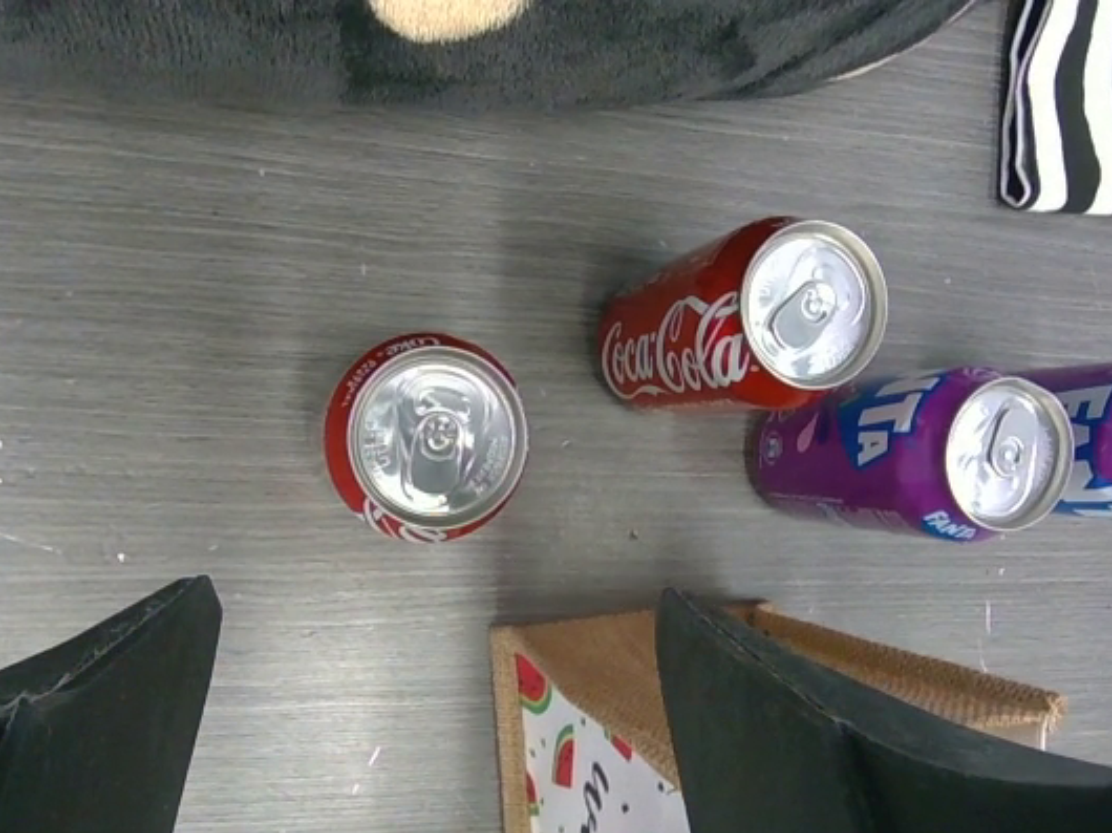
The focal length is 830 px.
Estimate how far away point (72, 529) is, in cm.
33.1
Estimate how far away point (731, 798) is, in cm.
11.1
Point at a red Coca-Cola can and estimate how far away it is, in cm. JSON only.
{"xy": [766, 319], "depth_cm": 26.2}
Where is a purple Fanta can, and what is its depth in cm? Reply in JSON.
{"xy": [957, 456], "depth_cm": 28.1}
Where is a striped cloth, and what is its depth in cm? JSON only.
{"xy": [1060, 116], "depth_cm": 39.6}
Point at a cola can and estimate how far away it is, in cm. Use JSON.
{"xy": [426, 420], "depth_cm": 24.1}
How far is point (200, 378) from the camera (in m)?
0.336
